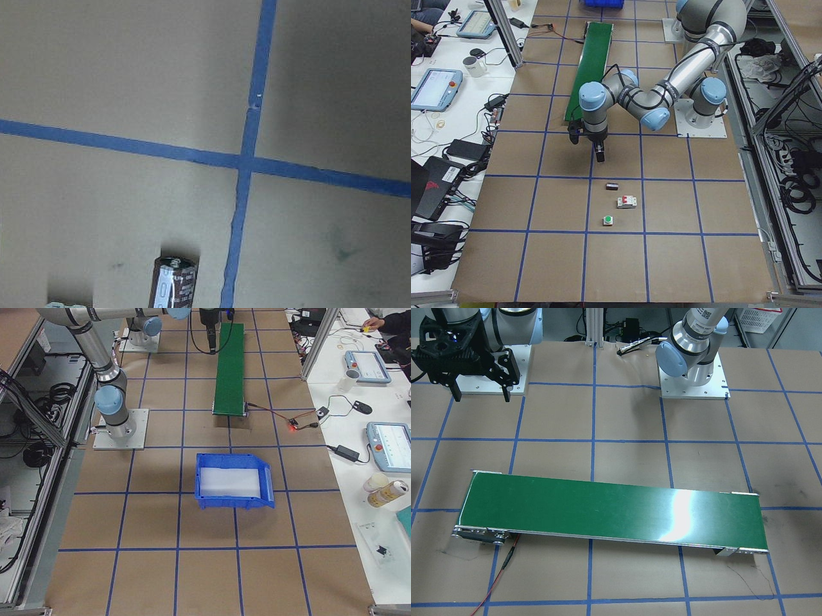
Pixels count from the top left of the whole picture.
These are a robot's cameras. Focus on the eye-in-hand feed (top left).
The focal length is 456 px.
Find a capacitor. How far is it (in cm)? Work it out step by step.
Pixel: (172, 297)
Edges: (150, 293), (192, 299)
Size in the image = √((192 − 150)² + (299 − 293)²) = 42 px
Real size ≈ 3.0 cm
Distance = focal length × real size ÷ size in the image = 456 × 3.0 ÷ 42 = 32.6 cm
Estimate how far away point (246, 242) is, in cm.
33.7
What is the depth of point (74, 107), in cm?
32.7
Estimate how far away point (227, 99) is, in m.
0.320
